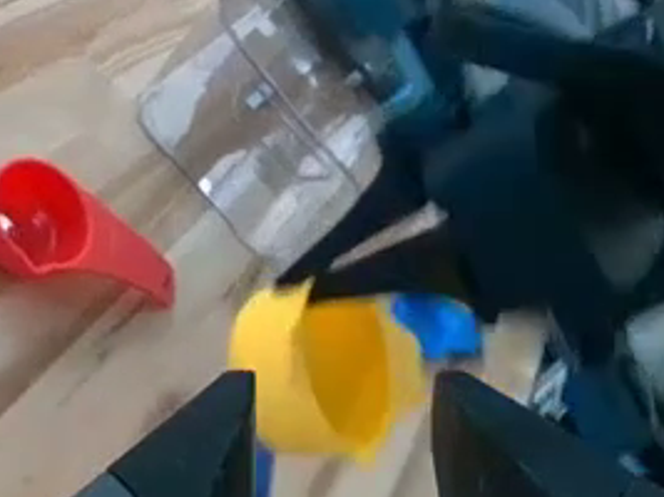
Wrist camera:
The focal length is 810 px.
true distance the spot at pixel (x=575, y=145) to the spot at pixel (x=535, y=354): 0.566 metres
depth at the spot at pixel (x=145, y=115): 0.523 metres
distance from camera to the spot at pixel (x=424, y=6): 0.254 metres
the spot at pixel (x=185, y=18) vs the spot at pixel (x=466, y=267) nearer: the spot at pixel (x=466, y=267)
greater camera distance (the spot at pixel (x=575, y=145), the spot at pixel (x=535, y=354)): the spot at pixel (x=535, y=354)
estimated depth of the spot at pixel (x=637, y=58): 0.227 metres
